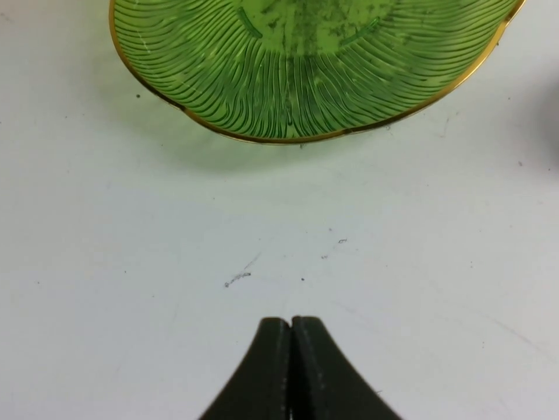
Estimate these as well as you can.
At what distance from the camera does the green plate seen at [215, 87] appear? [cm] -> 32.6 cm or so.
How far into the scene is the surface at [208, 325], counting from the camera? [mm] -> 303 mm, roughly.
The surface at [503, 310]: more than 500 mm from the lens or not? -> No.
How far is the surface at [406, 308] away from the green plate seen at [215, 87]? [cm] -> I'd say 17.2 cm.
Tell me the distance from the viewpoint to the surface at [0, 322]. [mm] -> 330 mm from the camera.
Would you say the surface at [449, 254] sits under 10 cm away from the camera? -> No.
